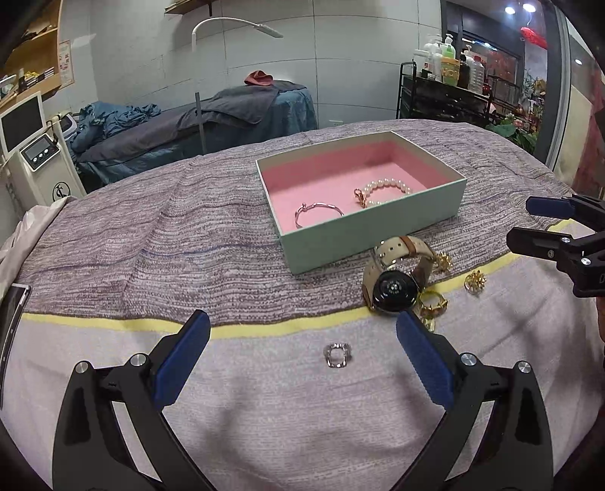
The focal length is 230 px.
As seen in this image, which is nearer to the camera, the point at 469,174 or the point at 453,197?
the point at 453,197

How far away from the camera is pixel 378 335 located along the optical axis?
15.1cm

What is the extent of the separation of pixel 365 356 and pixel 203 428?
4.62 inches

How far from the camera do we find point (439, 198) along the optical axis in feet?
0.636

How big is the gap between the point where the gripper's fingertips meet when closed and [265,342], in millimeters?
51

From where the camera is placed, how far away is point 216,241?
0.758 ft

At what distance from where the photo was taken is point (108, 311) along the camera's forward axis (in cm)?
16.3

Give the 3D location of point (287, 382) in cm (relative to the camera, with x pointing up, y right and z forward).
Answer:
(-9.0, -0.9, 13.1)

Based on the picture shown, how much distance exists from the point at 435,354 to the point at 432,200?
0.543 ft

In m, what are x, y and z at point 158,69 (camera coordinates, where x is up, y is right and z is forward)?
(1.397, -1.150, 1.191)

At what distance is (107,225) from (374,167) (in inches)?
16.78

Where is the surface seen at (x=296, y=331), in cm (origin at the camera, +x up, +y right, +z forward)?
(-6.4, -0.4, 16.1)

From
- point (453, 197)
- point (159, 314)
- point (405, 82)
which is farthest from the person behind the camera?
point (405, 82)

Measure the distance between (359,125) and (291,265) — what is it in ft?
1.304

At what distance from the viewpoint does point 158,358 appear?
6.5 centimetres

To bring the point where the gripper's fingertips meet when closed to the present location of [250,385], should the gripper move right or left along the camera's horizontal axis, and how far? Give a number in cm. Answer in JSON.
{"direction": "left", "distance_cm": 3.4}

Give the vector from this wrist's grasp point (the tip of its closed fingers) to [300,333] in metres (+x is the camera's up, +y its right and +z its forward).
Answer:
(-0.030, -0.001, 0.029)

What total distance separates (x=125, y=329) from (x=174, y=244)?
113 millimetres

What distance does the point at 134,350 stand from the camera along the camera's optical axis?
0.139 meters

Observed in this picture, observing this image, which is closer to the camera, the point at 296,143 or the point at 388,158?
the point at 388,158

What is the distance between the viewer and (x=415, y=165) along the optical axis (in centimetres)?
26.9

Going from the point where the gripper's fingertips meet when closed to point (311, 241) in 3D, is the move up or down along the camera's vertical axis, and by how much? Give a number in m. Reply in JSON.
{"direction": "up", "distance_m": 0.037}

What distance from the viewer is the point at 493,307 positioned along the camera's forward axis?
13.9 cm

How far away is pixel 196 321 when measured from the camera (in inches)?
3.69

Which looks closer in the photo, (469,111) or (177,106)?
(469,111)

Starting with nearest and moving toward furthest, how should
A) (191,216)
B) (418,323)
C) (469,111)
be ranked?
(418,323)
(191,216)
(469,111)

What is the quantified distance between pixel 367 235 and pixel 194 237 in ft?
0.597
